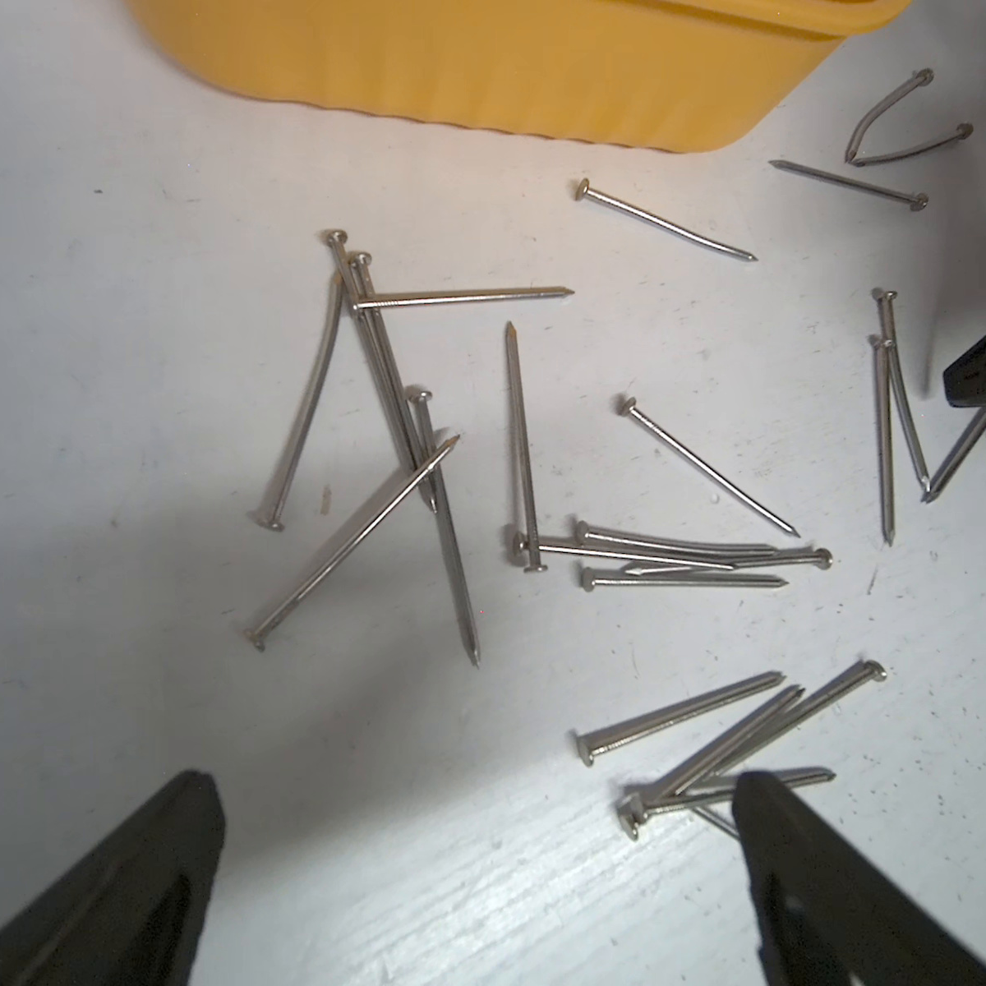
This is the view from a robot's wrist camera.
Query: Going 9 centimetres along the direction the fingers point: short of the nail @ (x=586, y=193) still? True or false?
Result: true
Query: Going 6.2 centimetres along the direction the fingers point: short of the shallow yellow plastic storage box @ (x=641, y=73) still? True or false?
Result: true
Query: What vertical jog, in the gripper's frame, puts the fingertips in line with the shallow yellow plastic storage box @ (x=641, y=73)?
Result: It's 11.6 centimetres up.
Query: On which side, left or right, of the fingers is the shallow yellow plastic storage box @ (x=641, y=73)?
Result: right
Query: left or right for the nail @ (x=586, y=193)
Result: Going by the photo, right.
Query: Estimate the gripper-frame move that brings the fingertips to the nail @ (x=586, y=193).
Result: It's 3.6 centimetres right, 8.5 centimetres up and 15.0 centimetres forward in the gripper's frame.
